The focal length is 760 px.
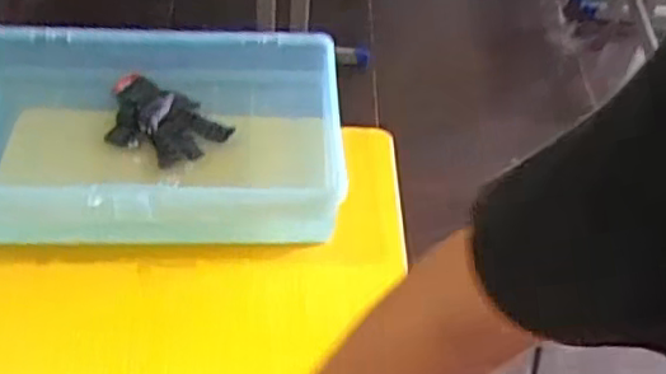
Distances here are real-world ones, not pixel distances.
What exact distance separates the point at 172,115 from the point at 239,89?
0.10m

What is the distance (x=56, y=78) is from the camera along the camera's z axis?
75.6 cm

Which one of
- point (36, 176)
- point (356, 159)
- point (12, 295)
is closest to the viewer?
point (12, 295)

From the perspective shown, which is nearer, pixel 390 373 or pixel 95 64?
pixel 390 373

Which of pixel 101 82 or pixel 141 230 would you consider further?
pixel 101 82

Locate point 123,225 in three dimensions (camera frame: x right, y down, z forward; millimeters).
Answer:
(-179, 33, 650)

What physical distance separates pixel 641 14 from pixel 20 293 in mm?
1771

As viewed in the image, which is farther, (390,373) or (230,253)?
(230,253)

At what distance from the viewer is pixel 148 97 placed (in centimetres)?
76.1

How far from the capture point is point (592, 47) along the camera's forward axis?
1.90 meters

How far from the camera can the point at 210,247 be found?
68.4 centimetres

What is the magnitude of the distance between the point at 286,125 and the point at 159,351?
0.833 ft

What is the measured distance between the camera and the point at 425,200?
1.63m

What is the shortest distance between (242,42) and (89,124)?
0.563ft

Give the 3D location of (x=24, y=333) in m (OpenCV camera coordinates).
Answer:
(-0.248, 0.118, 0.613)

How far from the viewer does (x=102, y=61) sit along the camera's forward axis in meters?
0.77

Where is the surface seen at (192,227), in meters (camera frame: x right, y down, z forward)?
(-0.122, 0.035, 0.664)

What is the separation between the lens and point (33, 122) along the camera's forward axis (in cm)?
73.2

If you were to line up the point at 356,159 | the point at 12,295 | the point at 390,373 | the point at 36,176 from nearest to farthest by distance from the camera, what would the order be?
1. the point at 390,373
2. the point at 12,295
3. the point at 36,176
4. the point at 356,159

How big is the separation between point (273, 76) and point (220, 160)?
5.31 inches

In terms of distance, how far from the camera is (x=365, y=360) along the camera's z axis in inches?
17.08

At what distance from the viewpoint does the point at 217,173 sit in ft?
2.32

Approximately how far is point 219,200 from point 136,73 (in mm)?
216
